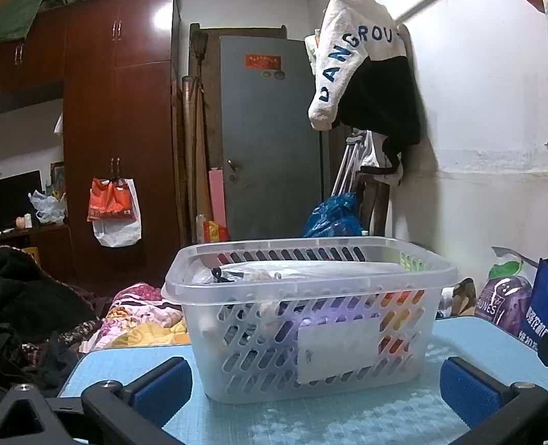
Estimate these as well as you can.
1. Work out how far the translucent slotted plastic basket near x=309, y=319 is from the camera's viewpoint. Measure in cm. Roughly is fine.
about 33 cm
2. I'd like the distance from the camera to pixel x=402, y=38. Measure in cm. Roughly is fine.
about 151 cm
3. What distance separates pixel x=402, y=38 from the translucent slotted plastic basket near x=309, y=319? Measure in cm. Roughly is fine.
about 158 cm
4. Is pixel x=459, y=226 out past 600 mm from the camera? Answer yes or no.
yes
